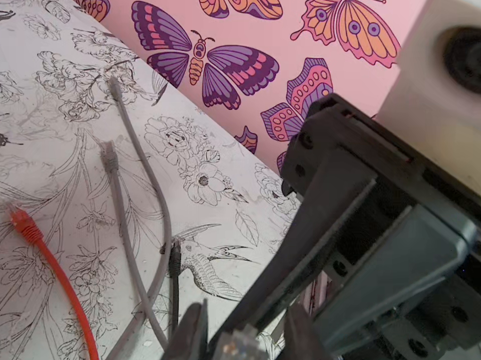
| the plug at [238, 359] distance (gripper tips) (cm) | 1.5 |
